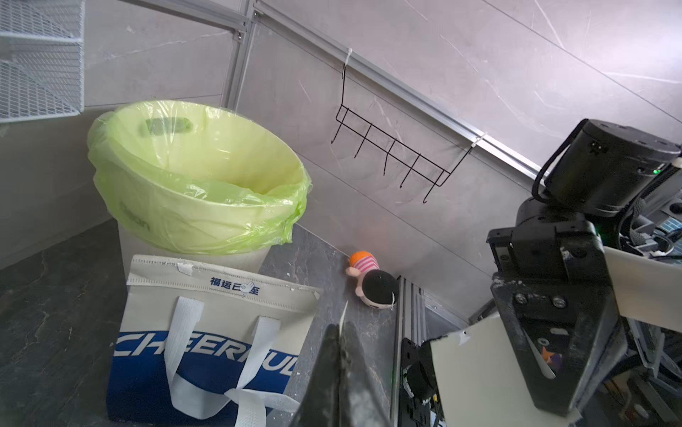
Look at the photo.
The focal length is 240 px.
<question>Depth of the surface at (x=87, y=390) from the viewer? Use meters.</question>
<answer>0.325 m.</answer>
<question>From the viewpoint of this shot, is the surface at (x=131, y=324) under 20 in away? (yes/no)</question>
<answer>Yes.</answer>
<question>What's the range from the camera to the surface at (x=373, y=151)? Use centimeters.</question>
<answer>68.9 cm.</answer>
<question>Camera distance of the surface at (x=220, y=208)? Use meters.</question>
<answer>0.276 m.</answer>
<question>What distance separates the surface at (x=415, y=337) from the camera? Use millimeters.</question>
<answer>661 mm.</answer>
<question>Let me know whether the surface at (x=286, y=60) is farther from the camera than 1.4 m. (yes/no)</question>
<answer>No.</answer>
